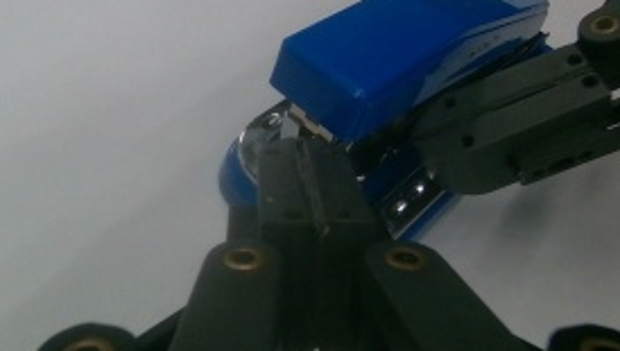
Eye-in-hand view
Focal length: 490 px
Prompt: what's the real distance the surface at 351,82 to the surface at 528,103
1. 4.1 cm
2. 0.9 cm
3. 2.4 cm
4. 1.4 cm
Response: 1. 4.1 cm

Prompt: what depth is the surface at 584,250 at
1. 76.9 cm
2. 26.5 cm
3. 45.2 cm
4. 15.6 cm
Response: 4. 15.6 cm

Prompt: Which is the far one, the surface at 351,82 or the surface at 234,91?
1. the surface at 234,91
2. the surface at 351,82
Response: 1. the surface at 234,91

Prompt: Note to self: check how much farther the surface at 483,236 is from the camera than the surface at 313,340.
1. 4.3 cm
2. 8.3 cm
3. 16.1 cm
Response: 2. 8.3 cm

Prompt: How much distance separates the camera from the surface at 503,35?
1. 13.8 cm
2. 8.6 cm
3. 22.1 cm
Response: 1. 13.8 cm

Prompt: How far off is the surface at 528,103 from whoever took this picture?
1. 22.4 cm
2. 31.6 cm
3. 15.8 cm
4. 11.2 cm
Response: 4. 11.2 cm

